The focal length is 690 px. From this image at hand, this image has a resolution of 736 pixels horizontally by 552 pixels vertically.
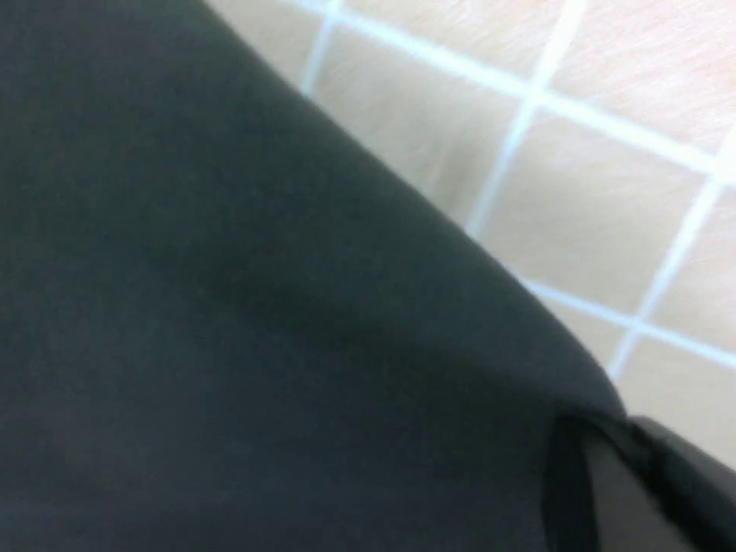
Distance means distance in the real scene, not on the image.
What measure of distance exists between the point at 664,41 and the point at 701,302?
0.06 metres

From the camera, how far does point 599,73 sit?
0.515ft

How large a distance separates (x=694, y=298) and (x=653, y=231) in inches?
0.80

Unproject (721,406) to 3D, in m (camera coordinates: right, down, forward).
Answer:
(0.089, 0.033, 0.179)

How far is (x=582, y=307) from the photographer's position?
6.73 inches

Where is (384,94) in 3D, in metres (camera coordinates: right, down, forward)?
(0.004, -0.041, 0.157)

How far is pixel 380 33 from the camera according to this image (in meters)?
0.15

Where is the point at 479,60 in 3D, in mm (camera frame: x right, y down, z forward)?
(25, -47, 156)

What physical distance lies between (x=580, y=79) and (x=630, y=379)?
0.07 meters

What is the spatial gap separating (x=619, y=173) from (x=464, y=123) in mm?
38

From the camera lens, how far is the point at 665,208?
16.5cm

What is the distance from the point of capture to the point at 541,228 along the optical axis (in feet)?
0.54

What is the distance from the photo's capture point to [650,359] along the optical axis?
17.5 cm

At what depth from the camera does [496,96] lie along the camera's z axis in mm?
158

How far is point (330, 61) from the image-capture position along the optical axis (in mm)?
155

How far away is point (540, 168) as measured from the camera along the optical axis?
0.16m

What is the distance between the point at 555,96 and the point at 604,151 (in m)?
0.02

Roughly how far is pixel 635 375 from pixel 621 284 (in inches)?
0.96
